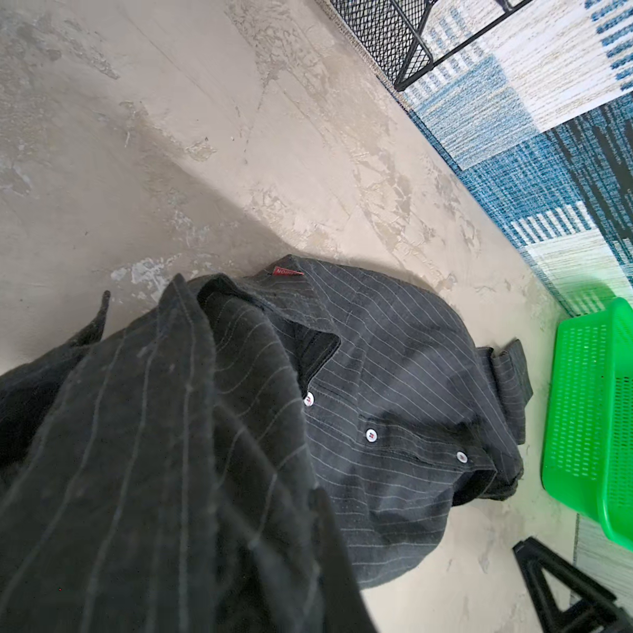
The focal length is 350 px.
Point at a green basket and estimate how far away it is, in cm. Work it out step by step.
Location: (599, 458)
Opposite edges: (598, 521), (604, 310)
Size in the image = √((604 − 598)² + (521 − 310)²) = 211 px
True size ≈ 31.9 cm
Depth = focal length × true size / size in the image = 350 × 31.9 / 211 = 52.9 cm
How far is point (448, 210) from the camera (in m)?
0.51
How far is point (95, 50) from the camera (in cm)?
26.1
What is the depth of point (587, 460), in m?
0.55
